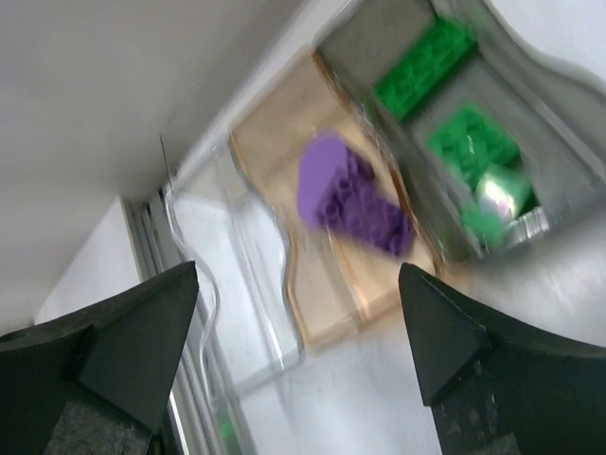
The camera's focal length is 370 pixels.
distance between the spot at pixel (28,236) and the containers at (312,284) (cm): 40.0
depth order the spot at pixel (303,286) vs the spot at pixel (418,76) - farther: spot at pixel (303,286)
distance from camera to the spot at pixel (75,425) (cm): 7.5
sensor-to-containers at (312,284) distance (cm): 26.1
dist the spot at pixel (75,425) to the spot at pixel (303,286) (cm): 19.6
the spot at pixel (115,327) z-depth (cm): 8.8
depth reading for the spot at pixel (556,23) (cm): 19.6
